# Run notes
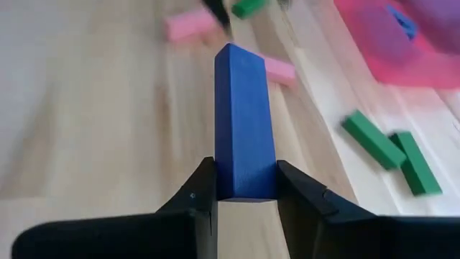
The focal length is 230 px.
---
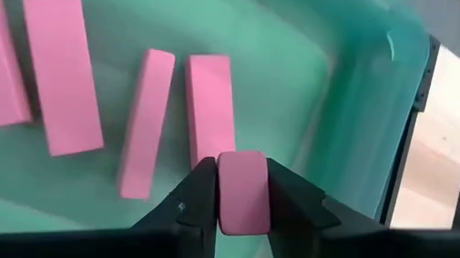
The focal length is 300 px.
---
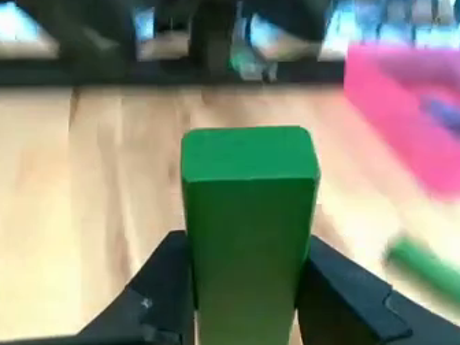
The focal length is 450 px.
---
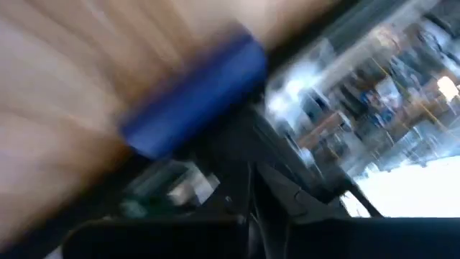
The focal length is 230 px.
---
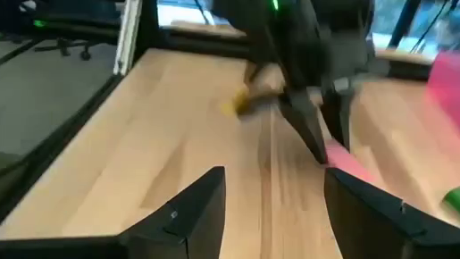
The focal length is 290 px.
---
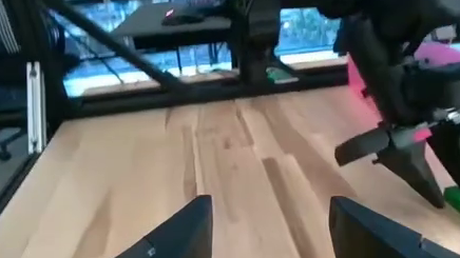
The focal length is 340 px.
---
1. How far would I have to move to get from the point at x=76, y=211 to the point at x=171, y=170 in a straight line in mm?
Roughly 122 mm
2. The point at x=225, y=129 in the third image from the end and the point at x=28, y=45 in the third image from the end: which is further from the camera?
The point at x=225, y=129 in the third image from the end
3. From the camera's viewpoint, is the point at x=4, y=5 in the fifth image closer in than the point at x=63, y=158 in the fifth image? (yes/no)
No
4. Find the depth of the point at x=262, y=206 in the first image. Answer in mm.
Roughly 207 mm
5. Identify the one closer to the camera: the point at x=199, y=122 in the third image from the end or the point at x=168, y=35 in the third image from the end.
The point at x=168, y=35 in the third image from the end
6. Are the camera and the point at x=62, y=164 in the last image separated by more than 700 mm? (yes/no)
No
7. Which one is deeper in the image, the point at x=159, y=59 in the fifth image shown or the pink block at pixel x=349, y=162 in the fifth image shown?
The point at x=159, y=59 in the fifth image shown
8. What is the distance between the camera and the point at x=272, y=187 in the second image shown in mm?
Roughly 88 mm
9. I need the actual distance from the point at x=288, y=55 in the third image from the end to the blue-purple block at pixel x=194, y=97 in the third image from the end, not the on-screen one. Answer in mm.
Roughly 65 mm
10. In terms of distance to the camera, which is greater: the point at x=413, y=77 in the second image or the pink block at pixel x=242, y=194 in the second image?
The point at x=413, y=77 in the second image
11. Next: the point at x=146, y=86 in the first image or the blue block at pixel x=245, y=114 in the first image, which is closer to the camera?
The blue block at pixel x=245, y=114 in the first image
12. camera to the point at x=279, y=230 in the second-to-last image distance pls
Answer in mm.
Roughly 264 mm
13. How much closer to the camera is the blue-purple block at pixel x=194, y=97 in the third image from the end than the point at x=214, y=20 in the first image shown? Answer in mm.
194 mm
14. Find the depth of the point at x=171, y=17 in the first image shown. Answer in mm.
Roughly 305 mm
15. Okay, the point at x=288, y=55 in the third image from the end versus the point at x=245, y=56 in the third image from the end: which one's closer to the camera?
The point at x=245, y=56 in the third image from the end
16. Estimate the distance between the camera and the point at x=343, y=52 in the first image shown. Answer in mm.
Roughly 357 mm
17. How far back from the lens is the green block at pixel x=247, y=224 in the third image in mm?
Roughly 80 mm
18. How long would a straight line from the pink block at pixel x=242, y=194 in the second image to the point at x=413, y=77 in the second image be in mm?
Roughly 151 mm
